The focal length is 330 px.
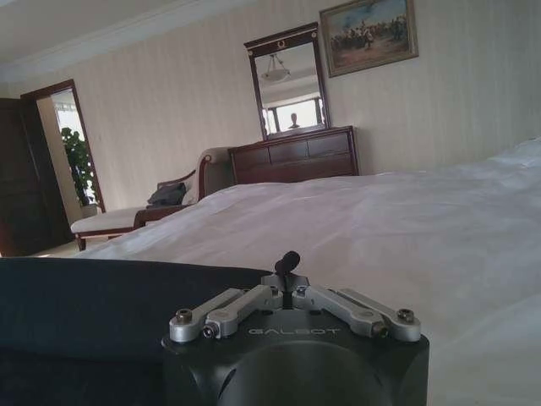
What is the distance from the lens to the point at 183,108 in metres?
3.761

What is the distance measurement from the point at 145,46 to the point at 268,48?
4.887 ft

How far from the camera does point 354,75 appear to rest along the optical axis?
10.341 feet

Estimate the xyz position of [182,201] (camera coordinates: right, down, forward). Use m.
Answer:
(-0.872, -0.042, 3.400)

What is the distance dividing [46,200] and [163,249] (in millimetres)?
4850

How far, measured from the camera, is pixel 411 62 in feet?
9.794

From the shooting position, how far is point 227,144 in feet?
12.054

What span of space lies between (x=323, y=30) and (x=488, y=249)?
325.7cm

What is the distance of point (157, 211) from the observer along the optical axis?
5.834 ft

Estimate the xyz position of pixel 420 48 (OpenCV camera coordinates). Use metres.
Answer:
(1.376, -1.411, 2.940)

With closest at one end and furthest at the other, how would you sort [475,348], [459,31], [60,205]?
1. [475,348]
2. [459,31]
3. [60,205]

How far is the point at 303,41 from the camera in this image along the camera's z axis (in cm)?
316.9

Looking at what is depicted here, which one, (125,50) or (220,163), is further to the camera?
(125,50)

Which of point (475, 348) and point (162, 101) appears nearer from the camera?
point (475, 348)

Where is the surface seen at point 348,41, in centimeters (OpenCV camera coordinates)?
(76.8, -154.5, 309.4)

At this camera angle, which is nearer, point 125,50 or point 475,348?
point 475,348

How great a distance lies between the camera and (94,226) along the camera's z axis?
11.487 ft

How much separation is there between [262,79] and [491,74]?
2059mm

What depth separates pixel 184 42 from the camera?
359.5cm

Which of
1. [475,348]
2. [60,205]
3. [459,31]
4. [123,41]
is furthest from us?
[60,205]

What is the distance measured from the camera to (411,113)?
3.068m

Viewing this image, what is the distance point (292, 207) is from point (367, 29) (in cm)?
286.5

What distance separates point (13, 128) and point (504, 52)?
551.0 cm
